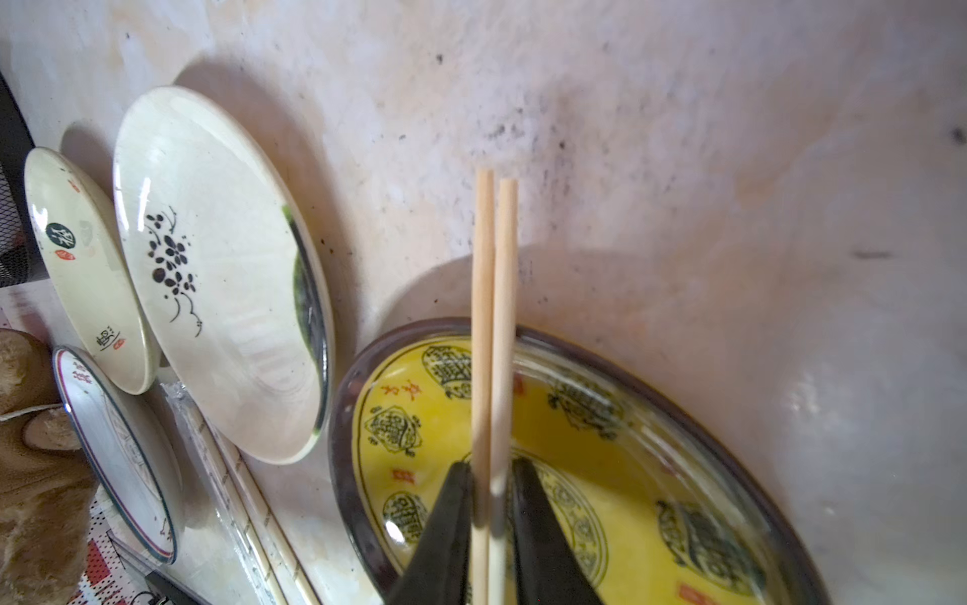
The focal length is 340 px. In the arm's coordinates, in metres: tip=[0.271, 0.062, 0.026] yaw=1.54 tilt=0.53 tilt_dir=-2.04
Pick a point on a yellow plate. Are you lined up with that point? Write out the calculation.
Yellow plate: at (643, 456)
Going straight down, the gripper lands at: (488, 491)
Gap right in the image ≈ 0.038 m
Gap up in the image ≈ 0.015 m
Image right, in the arm's axes = (cos(yaw), sin(yaw)) = (cos(1.54), sin(1.54)) = (0.031, 1.000)
Image up, in the arm's axes = (-sin(yaw), cos(yaw)) = (-1.000, 0.031)
Move = gap right × image right + gap up × image up = 0.038 × (0.031, 1.000) + 0.015 × (-1.000, 0.031) = (-0.014, 0.038) m
Target = tip + move = (0.271, 0.062) + (-0.014, 0.038) = (0.257, 0.100) m
Distance to move = √((-0.014)² + 0.038²) = 0.040 m
Lined up (within 0.02 m)? 0.040 ≥ 0.02, so no
